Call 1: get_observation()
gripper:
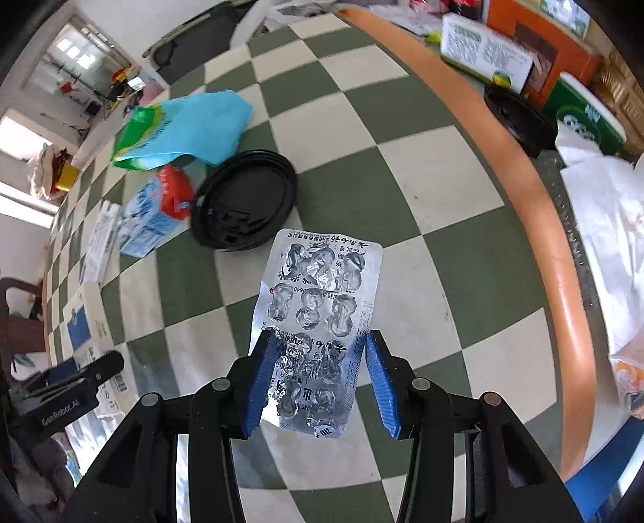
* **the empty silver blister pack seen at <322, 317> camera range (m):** 0.12
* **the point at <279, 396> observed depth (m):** 0.11
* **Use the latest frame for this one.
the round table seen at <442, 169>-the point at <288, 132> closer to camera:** round table seen at <442, 169>
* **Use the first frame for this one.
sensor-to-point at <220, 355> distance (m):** 0.15
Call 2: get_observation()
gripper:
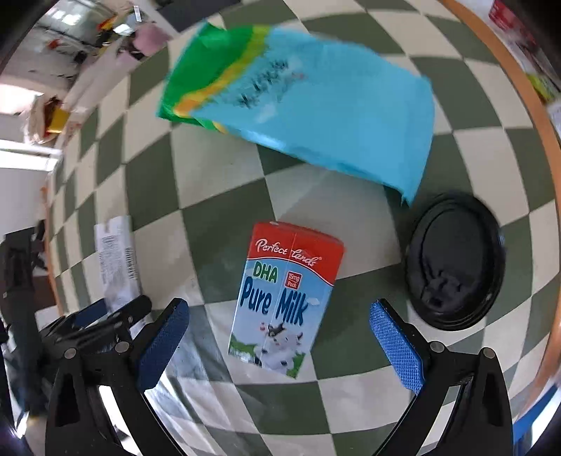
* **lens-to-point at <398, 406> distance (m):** 0.12
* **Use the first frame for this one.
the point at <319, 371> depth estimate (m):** 0.12
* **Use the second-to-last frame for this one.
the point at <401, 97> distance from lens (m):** 0.15
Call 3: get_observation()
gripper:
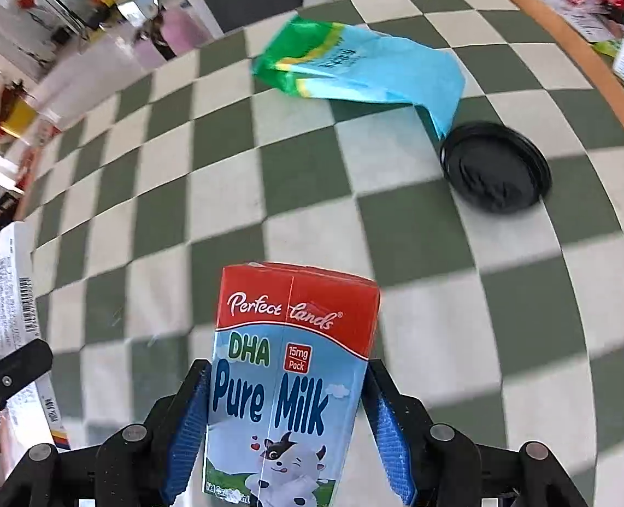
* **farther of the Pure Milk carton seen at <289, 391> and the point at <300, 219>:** point at <300, 219>
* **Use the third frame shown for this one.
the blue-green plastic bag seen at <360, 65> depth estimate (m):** 0.24
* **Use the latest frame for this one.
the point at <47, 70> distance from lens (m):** 2.74
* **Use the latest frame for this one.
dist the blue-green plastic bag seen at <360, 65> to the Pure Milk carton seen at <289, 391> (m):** 0.25
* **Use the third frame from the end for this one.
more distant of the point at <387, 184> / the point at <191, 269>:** point at <191, 269>
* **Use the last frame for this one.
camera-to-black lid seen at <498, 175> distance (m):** 0.21
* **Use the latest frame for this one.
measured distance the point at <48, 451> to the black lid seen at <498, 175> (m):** 0.27
